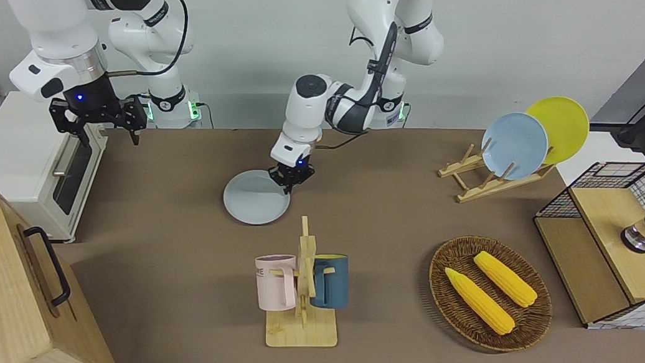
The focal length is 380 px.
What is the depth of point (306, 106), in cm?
82.3
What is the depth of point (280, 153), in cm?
89.5
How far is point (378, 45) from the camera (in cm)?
83.8
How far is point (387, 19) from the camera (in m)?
0.825
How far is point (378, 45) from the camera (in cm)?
83.8
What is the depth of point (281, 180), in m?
1.048
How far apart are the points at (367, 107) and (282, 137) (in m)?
0.206
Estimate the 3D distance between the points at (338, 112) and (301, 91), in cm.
11.4
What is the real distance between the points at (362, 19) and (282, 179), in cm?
44.1
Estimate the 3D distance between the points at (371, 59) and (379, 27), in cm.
6.7
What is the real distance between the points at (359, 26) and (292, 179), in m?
0.406
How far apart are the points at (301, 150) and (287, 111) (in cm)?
9.9
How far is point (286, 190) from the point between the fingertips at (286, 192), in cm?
2.5
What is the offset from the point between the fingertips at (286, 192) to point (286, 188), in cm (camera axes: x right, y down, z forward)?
0.0, -1.0, -2.6
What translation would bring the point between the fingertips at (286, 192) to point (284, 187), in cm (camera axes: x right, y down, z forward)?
-0.4, -1.2, -2.7
